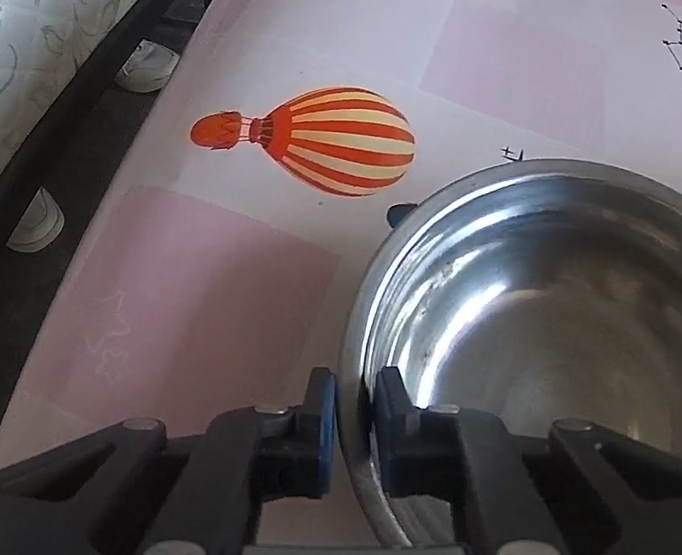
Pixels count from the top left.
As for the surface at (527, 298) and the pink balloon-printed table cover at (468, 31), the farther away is the pink balloon-printed table cover at (468, 31).
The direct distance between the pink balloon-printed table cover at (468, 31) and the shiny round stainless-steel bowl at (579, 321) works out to 0.193m.
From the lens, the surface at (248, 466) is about 0.084m away.
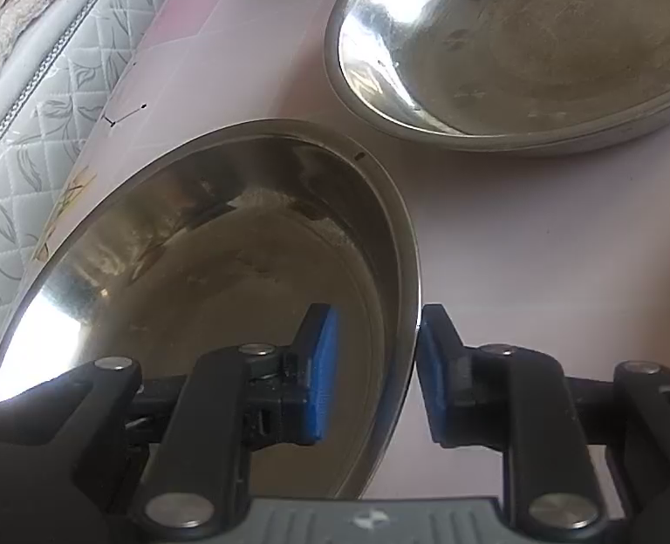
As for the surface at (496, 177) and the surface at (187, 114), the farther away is the surface at (187, 114).
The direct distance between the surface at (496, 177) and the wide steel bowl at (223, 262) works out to 0.101m.
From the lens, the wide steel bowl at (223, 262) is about 0.235m away.
